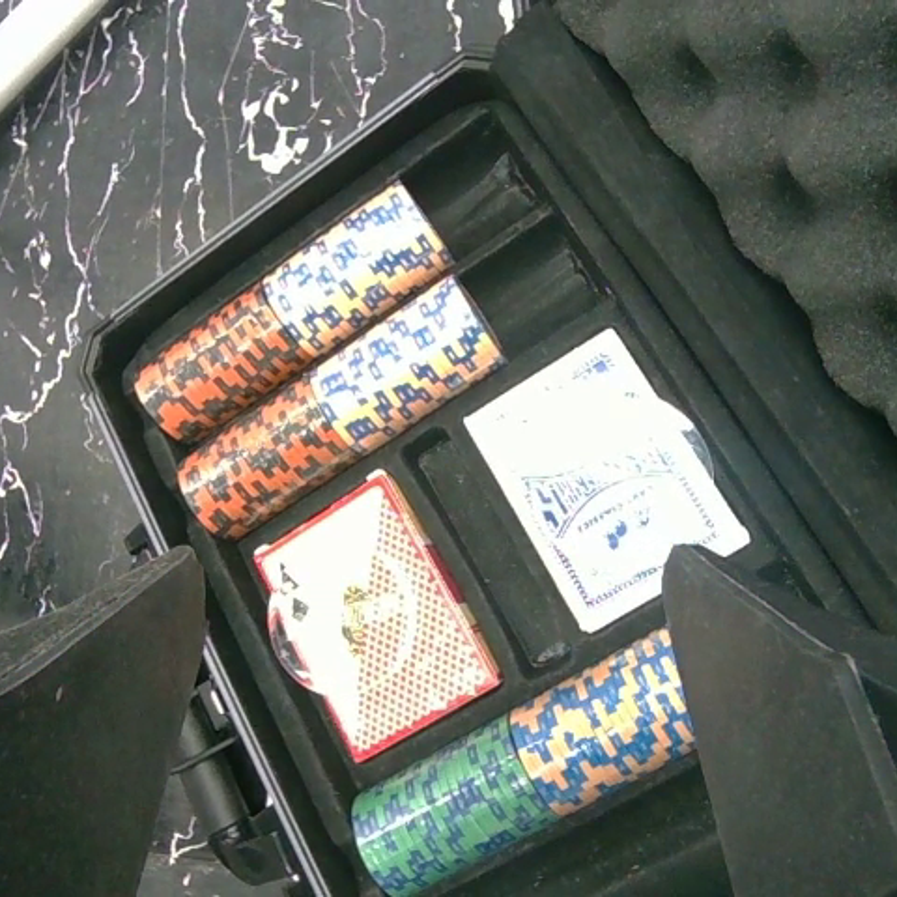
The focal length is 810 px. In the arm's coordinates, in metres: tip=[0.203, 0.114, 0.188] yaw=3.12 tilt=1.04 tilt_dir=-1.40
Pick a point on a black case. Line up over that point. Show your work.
Black case: at (612, 256)
Going straight down, the gripper lands at: (570, 563)
Error right in the picture ≈ 0.022 m
Error up in the picture ≈ 0.105 m
Picture right, in the arm's axes = (cos(yaw), sin(yaw)) = (cos(3.12), sin(3.12)) = (-1.000, 0.022)
Picture up, in the arm's axes = (-sin(yaw), cos(yaw)) = (-0.022, -1.000)
Move = error right × picture right + error up × picture up = 0.022 × (-1.000, 0.022) + 0.105 × (-0.022, -1.000) = (-0.024, -0.105) m
Target = tip + move = (0.203, 0.114) + (-0.024, -0.105) = (0.179, 0.009) m
Length of the move = √((-0.024)² + (-0.105)²) = 0.108 m
Lined up to begin with (within 0.02 m)? 0.108 ≥ 0.02, so no
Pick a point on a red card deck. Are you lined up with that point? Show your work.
Red card deck: at (370, 617)
Going straight down, the gripper lands at: (570, 563)
Error right in the picture ≈ -0.076 m
Error up in the picture ≈ -0.019 m
Picture right, in the arm's axes = (cos(yaw), sin(yaw)) = (cos(3.12), sin(3.12)) = (-1.000, 0.022)
Picture up, in the arm's axes = (-sin(yaw), cos(yaw)) = (-0.022, -1.000)
Move = error right × picture right + error up × picture up = -0.076 × (-1.000, 0.022) + (-0.019) × (-0.022, -1.000) = (0.076, 0.017) m
Target = tip + move = (0.203, 0.114) + (0.076, 0.017) = (0.279, 0.131) m
Length of the move = √(0.076² + 0.017²) = 0.078 m
Lined up (within 0.02 m)? 0.078 ≥ 0.02, so no
